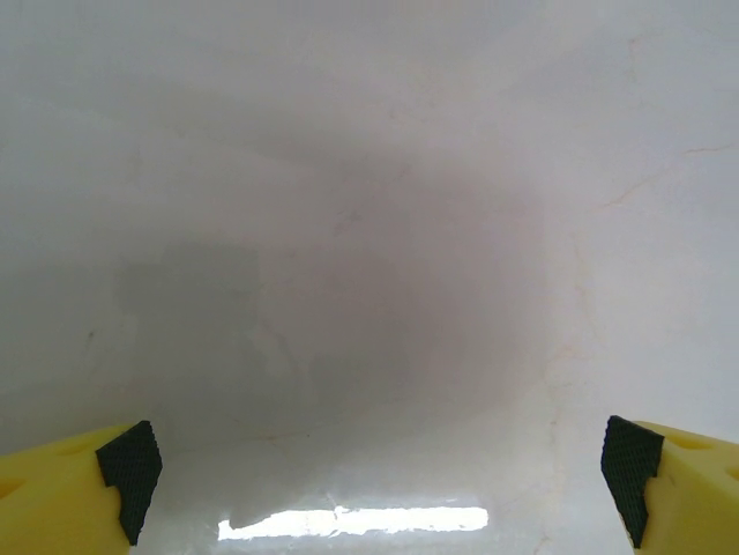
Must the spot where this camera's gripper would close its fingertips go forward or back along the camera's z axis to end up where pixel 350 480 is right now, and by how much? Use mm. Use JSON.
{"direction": "forward", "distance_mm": 24}

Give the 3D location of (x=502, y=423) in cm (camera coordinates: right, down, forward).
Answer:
(3.9, 4.3, 13.4)

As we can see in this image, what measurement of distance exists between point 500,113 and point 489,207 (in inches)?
1.14

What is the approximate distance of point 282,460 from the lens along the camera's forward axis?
0.367ft

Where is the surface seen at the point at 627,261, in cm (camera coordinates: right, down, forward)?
(8.7, -0.5, 15.3)

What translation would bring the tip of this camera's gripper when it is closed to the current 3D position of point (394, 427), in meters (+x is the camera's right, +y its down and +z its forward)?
(0.005, 0.006, 0.029)

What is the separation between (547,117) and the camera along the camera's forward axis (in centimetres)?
14.2

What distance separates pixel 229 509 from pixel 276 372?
0.111ft

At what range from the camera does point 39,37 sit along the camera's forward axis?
96 mm

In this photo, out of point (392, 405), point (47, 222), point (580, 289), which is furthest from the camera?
point (580, 289)

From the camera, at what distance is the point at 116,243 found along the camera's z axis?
0.100 m

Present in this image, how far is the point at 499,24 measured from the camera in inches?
5.38

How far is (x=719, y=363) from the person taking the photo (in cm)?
16.8

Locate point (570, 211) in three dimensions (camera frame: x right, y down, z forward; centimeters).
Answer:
(6.4, -2.1, 14.5)

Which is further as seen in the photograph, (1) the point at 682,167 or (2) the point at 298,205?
(1) the point at 682,167

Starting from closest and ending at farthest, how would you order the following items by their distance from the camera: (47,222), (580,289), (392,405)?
(47,222)
(392,405)
(580,289)

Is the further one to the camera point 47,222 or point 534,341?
point 534,341

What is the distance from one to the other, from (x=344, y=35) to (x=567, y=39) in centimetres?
7.6

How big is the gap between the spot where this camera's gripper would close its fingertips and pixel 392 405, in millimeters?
29

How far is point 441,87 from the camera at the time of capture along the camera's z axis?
12.9 cm

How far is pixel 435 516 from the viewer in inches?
4.96

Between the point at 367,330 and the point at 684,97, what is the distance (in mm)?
147

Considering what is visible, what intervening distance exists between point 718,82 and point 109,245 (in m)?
0.213

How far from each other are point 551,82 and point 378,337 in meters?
0.098

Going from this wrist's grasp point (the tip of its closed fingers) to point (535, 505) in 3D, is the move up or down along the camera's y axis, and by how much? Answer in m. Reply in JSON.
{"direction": "down", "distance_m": 0.035}

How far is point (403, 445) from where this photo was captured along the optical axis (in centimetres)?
12.3

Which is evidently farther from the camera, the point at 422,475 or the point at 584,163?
the point at 584,163
